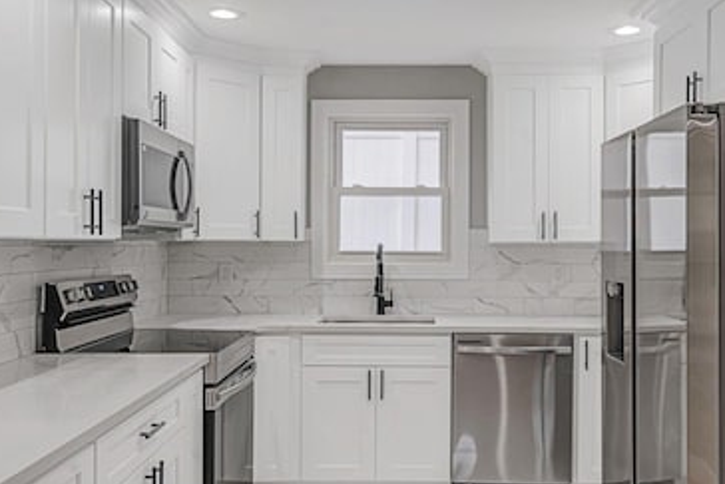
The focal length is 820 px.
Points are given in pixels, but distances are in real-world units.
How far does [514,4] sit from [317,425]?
2278mm

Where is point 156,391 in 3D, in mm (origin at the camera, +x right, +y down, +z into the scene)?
(-605, 441, 2498)

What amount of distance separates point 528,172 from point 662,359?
6.47 feet

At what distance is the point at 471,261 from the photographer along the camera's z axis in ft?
15.8

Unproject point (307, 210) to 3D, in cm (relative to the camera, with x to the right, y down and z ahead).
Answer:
(-32, -19, 490)

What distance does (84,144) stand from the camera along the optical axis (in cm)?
276

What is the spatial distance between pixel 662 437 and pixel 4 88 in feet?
7.32

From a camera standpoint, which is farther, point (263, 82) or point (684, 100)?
point (263, 82)

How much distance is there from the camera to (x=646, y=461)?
111 inches

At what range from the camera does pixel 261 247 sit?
4.91 m

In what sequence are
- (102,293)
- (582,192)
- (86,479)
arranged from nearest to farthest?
1. (86,479)
2. (102,293)
3. (582,192)

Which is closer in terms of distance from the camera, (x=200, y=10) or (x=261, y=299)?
(x=200, y=10)

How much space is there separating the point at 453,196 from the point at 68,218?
263 cm

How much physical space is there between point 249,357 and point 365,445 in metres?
0.87

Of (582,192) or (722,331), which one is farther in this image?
(582,192)

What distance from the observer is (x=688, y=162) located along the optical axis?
2.42 m

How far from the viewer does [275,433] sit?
13.9 feet

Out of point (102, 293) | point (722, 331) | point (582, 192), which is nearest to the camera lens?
point (722, 331)

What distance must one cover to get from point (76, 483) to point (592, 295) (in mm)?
3409

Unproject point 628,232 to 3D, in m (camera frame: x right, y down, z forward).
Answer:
(0.97, -0.04, 2.92)

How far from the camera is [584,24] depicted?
3840 millimetres

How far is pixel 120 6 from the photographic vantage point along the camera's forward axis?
3.15 metres

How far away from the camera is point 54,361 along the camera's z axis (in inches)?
118
